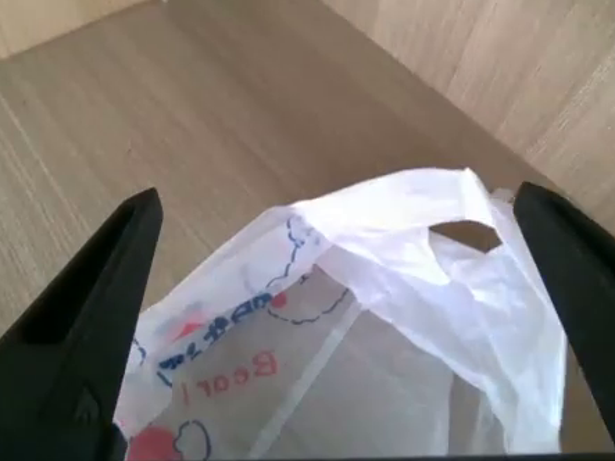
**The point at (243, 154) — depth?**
Approximately 41.9 cm.

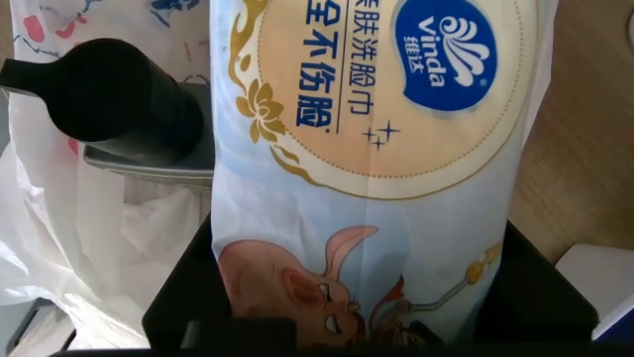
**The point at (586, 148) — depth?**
Approximately 22.3 cm.

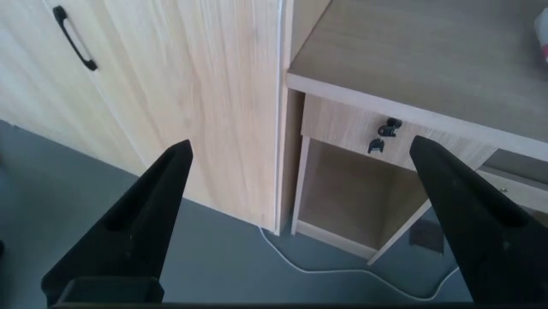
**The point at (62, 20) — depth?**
Approximately 49.3 cm.

